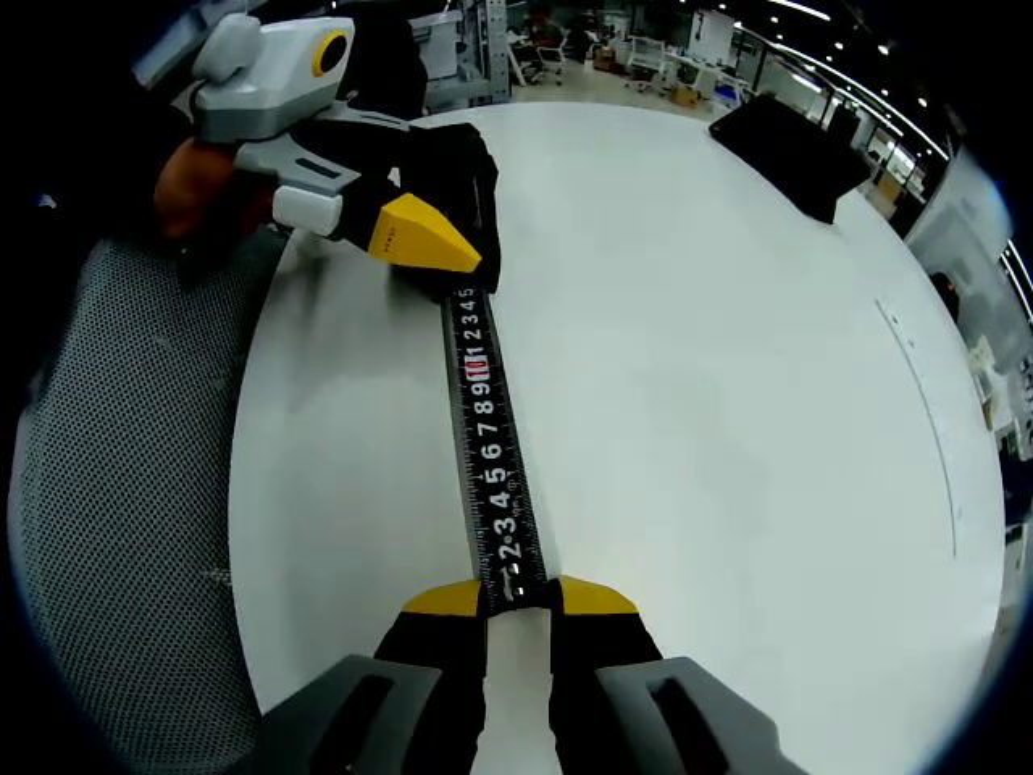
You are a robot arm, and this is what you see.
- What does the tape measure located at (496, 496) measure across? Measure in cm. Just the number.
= 2.2
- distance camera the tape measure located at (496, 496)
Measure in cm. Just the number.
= 12.0
